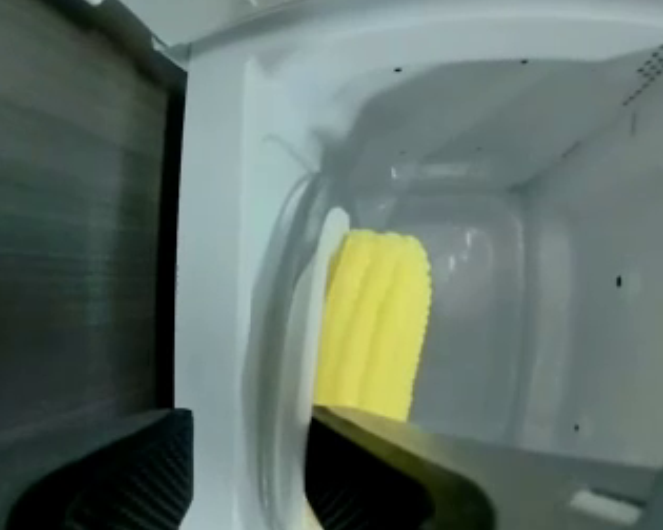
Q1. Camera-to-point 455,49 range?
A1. 0.107 metres

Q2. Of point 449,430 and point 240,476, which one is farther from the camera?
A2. Point 449,430

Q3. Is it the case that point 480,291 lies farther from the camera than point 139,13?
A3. Yes

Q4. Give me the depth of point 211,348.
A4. 0.101 metres

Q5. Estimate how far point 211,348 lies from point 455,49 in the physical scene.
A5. 0.141 metres

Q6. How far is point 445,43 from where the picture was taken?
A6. 0.104 metres

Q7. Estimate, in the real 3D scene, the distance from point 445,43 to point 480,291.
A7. 0.277 metres

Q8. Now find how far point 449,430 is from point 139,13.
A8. 0.422 metres

